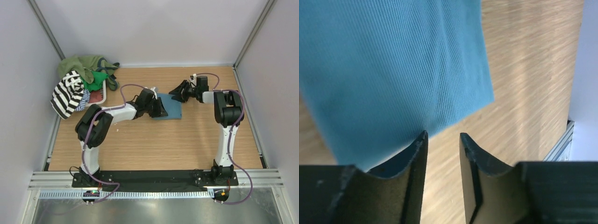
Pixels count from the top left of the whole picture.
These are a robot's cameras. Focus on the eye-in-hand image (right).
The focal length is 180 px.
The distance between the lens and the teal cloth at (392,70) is 13.1 cm.
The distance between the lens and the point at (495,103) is 26.8 cm.
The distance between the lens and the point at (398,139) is 14.4 cm.
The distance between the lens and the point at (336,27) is 10.5 cm.
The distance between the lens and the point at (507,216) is 4.7 cm.
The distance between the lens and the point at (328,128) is 11.9 cm.
